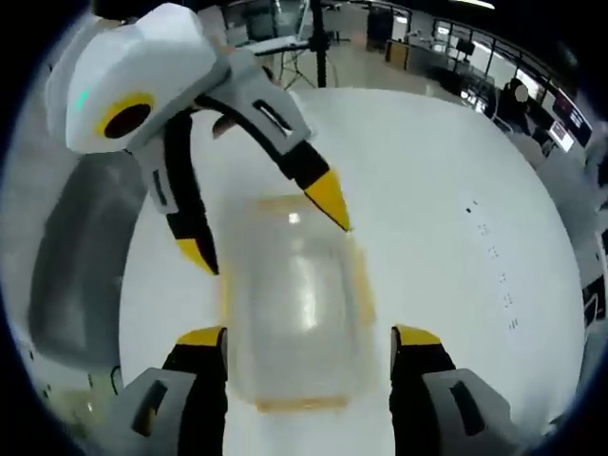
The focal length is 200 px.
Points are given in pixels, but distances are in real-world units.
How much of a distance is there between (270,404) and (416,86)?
4.18 m

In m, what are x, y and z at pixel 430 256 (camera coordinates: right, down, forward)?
(0.162, 0.029, 0.226)

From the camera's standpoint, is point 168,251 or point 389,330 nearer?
point 389,330

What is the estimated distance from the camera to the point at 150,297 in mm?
209

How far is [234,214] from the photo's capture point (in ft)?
0.89

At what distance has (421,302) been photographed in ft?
0.65

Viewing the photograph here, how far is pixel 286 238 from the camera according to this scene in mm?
248

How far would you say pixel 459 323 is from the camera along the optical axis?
7.03 inches

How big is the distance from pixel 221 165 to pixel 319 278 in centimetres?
26.5

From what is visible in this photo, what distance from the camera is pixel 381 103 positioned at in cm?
44.6

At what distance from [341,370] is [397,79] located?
4.17 metres

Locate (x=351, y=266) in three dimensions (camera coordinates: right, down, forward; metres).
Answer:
(0.052, 0.038, 0.227)

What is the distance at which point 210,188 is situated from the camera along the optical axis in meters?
0.30

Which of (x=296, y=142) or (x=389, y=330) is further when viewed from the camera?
(x=389, y=330)

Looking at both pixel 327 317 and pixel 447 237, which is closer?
pixel 327 317

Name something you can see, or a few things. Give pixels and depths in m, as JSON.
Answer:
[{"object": "container", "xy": [294, 294], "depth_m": 0.213}]

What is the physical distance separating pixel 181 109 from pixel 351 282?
0.22 metres

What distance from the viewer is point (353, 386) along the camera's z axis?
16.0 cm
